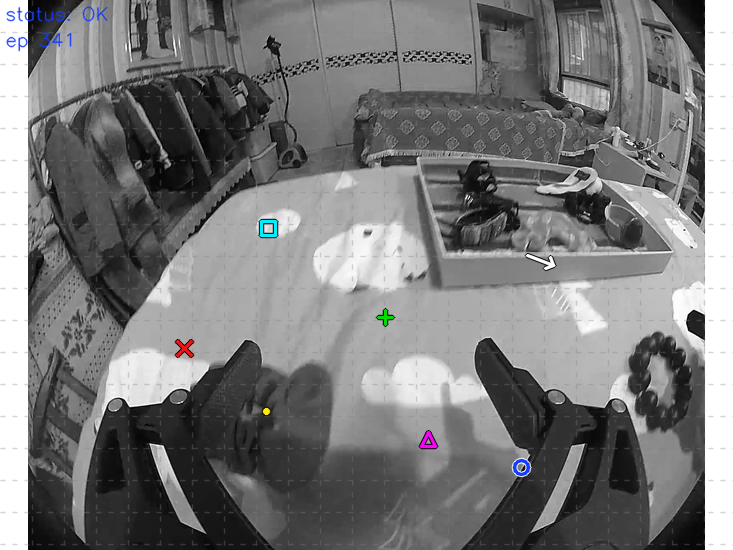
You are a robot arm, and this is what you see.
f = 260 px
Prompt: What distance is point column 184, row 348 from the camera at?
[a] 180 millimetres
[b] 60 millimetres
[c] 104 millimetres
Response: a

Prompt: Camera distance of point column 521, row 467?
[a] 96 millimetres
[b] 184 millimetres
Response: a

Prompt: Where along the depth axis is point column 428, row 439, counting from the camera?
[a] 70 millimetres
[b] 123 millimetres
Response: b

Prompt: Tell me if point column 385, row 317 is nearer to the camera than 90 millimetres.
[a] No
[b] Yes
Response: a

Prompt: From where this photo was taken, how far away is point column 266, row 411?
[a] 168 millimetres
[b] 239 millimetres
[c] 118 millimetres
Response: c

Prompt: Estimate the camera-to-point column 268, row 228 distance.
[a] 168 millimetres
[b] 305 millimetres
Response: b

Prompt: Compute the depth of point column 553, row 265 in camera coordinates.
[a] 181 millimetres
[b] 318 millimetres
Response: a

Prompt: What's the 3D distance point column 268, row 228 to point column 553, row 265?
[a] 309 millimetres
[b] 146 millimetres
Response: a

